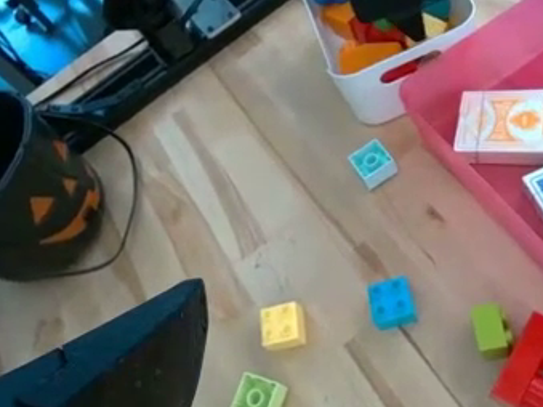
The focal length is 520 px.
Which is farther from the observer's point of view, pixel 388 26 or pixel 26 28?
pixel 26 28

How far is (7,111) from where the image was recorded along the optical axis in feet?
1.88

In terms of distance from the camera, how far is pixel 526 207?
40.2 centimetres

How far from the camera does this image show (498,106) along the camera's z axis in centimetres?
43.6

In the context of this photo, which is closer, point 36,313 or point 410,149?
point 410,149

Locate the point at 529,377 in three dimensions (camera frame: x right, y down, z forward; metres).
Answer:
(0.166, 0.113, 0.315)

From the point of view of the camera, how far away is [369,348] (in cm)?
40.4

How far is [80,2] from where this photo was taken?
2635 mm

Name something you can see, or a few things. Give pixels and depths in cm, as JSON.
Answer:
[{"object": "yellow block", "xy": [284, 326], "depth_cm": 42.4}, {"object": "small green block", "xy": [489, 327], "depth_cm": 34.2}, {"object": "teal block", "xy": [374, 165], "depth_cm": 46.2}, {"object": "blue block", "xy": [393, 302], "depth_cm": 39.3}, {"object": "red block", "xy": [530, 369], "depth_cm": 31.7}, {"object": "lime block", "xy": [258, 399], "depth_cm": 41.0}]

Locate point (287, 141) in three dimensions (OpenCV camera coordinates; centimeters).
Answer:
(1.8, -6.4, 55.1)

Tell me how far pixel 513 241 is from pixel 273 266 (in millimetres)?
211

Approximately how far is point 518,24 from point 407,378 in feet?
1.04

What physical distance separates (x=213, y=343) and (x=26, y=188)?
0.709 ft

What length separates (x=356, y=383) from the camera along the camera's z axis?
395 millimetres

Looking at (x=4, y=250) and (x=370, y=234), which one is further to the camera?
(x=4, y=250)

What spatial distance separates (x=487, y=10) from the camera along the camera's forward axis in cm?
52.5

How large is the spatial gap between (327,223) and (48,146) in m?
0.27

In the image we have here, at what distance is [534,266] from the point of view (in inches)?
14.88
